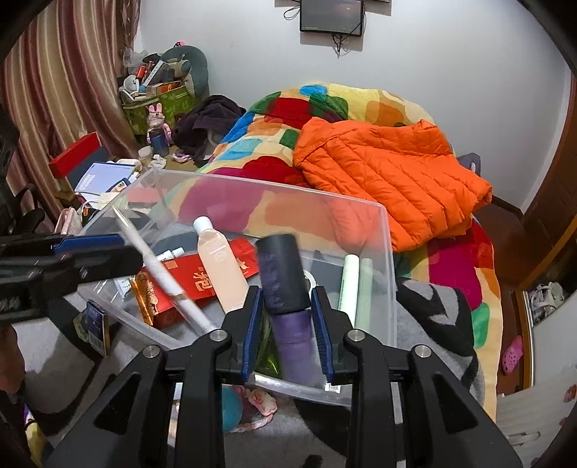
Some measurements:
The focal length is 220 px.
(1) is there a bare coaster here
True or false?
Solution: false
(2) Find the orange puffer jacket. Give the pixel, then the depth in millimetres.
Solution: (392, 172), 386 millimetres
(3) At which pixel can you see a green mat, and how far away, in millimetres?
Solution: I don't see the green mat anywhere in the frame.
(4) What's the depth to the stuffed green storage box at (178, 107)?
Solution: I'd say 1310 millimetres.
